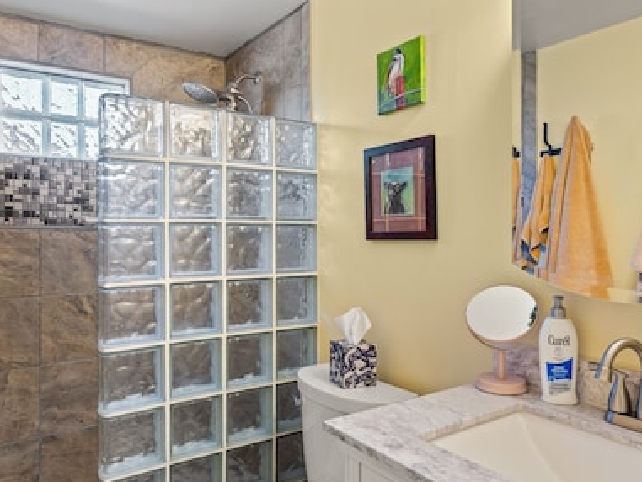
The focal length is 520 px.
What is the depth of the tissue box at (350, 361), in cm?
168.2
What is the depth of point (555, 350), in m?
1.201
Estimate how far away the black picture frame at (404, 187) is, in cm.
173.1
